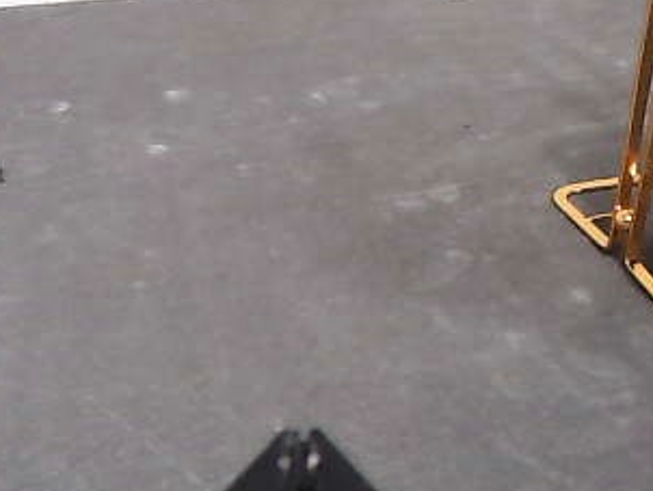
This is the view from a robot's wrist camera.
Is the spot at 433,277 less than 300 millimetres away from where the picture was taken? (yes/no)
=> no
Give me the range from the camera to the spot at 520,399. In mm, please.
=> The depth is 329 millimetres.
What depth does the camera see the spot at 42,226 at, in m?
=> Roughly 0.432 metres.
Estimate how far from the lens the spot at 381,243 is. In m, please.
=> That's 0.415 metres.
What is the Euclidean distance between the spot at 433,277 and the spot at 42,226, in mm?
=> Estimated: 174 millimetres.
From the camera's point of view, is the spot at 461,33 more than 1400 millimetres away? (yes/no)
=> no
